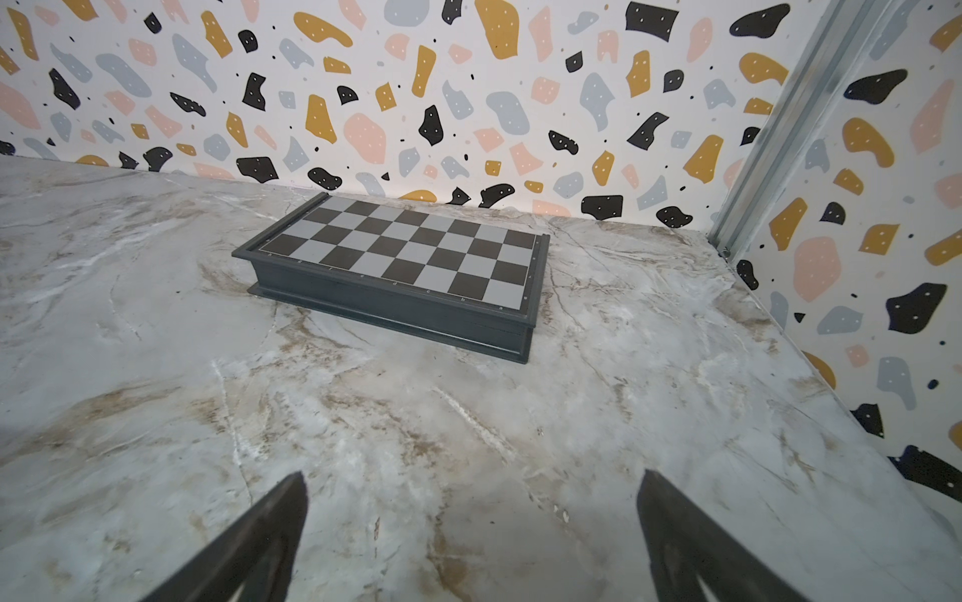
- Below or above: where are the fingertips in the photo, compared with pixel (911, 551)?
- above
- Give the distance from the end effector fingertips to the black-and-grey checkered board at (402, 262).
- 21.0 cm
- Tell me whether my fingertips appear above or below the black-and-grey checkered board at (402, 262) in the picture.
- below
